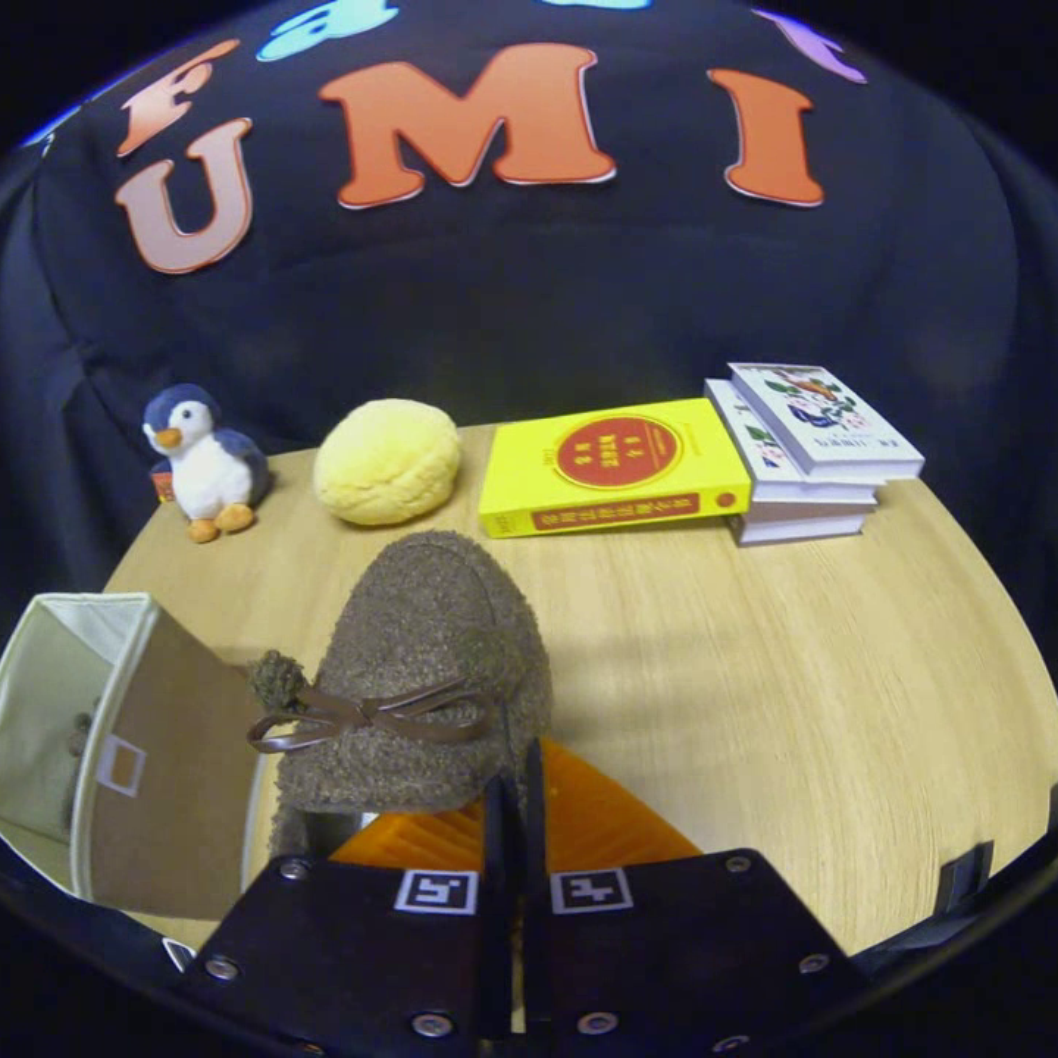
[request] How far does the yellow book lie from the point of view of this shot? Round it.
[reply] 0.49 m from the camera.
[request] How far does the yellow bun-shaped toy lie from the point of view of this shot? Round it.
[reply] 0.49 m from the camera.
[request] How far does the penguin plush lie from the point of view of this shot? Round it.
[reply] 0.55 m from the camera.
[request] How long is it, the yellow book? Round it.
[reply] Probably 0.27 m.
